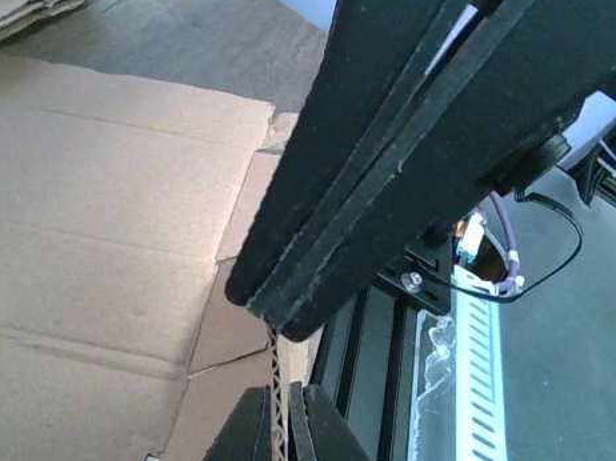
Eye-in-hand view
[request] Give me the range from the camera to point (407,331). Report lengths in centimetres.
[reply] The depth is 34.3 centimeters.
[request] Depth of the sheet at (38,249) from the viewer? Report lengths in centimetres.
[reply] It's 24.3 centimeters away.
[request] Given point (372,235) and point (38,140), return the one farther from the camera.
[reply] Point (38,140), I'd say.
